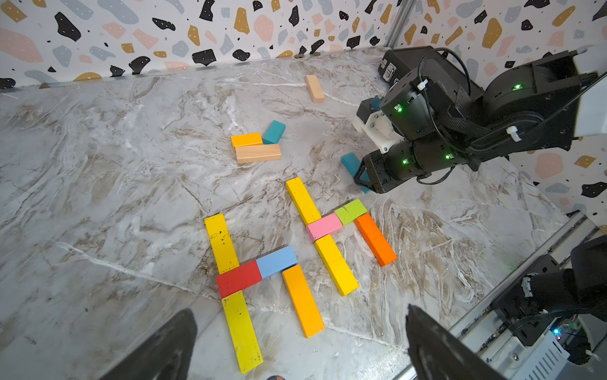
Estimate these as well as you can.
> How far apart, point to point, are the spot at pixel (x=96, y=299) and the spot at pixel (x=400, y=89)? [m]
0.462 metres
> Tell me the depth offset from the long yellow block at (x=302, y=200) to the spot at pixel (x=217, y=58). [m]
0.185 metres
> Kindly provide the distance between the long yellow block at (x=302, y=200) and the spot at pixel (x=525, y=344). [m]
0.422 metres
